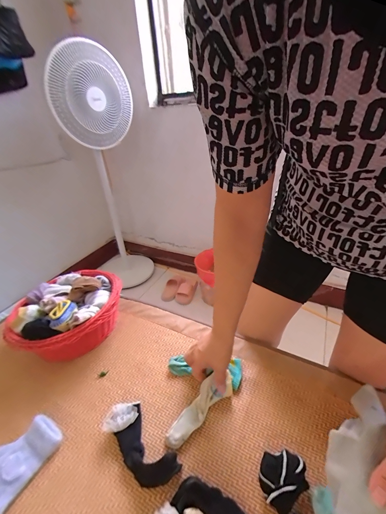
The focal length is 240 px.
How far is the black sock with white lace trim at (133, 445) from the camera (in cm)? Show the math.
Edges: (112, 407), (167, 483)
Physical size ≈ 16.7 cm
Size in the image = √((167 − 112)² + (483 − 407)²) = 94 px
Depth = focal length × physical size / size in the image = 240 × 16.7 / 94 = 42.6 cm
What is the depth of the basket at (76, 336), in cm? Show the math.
Edges: (3, 339), (121, 282)
Physical size ≈ 35.4 cm
Size in the image = √((121 − 3)² + (339 − 282)²) = 131 px
Depth = focal length × physical size / size in the image = 240 × 35.4 / 131 = 64.9 cm
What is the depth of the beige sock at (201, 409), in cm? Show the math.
Edges: (229, 375), (164, 441)
Physical size ≈ 18.0 cm
Size in the image = √((229 − 164)² + (441 − 375)²) = 93 px
Depth = focal length × physical size / size in the image = 240 × 18.0 / 93 = 46.5 cm
